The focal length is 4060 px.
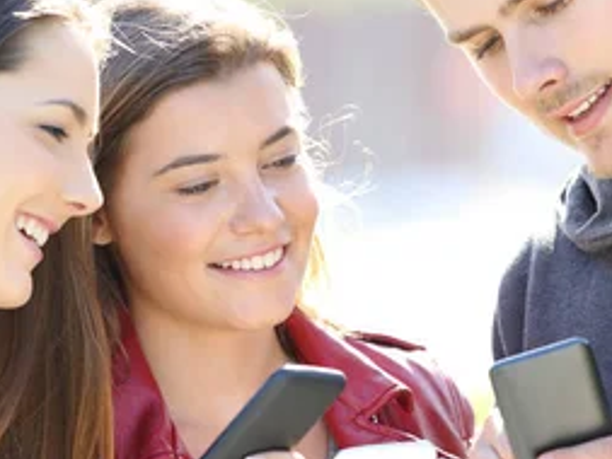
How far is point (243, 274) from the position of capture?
7401 millimetres

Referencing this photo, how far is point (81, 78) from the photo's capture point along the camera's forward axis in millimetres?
6255

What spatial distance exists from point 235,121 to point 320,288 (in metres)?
0.86

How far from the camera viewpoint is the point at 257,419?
5.88 meters

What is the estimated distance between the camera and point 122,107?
7435mm

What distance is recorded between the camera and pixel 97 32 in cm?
663

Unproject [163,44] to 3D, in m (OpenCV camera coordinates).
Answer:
(-0.26, -0.34, 7.47)

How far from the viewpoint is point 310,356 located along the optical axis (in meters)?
7.85

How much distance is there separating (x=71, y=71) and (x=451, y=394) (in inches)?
77.4

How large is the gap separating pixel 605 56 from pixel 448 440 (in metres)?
1.55

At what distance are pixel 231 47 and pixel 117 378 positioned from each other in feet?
2.15

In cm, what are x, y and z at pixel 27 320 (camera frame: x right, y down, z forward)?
(-47, 15, 682)

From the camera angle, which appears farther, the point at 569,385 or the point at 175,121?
the point at 175,121

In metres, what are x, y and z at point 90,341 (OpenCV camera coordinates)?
(-0.36, 0.19, 6.84)

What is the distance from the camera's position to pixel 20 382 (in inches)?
265

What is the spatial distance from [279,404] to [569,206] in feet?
3.88

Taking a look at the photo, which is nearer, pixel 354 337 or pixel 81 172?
pixel 81 172

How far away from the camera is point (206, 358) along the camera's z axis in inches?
303

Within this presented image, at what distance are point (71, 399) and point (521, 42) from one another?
38.3 inches

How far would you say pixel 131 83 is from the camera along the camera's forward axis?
741 cm
